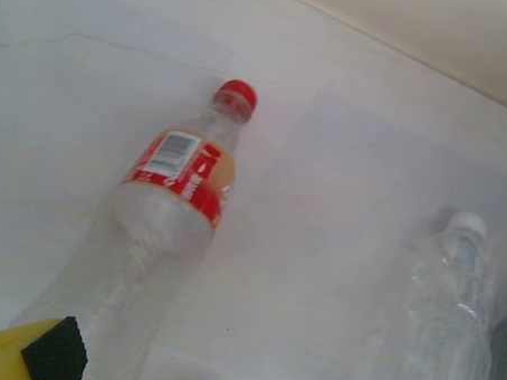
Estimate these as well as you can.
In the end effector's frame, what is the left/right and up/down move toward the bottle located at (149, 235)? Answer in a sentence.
Aligning the claw with the bottle located at (149, 235) in gripper coordinates takes 7.3 cm left and 5.3 cm down.

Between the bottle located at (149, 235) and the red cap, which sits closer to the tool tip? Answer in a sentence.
Checking the bottle located at (149, 235) against the red cap, the one nearer my gripper is the bottle.

